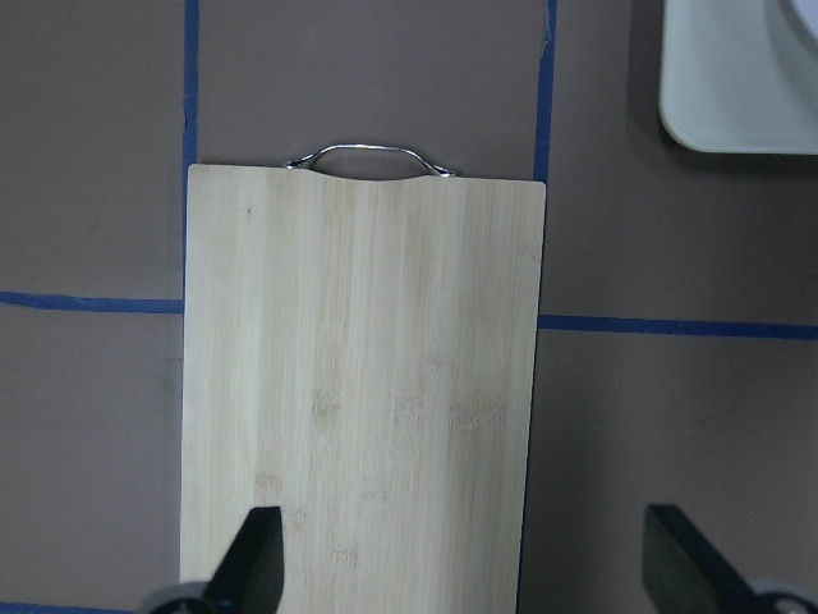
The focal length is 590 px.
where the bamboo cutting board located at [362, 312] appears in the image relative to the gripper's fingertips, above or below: above
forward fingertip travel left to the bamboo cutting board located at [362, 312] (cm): 25
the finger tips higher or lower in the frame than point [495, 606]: higher
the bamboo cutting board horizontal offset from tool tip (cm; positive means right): -5
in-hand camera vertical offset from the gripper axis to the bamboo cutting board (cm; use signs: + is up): 3
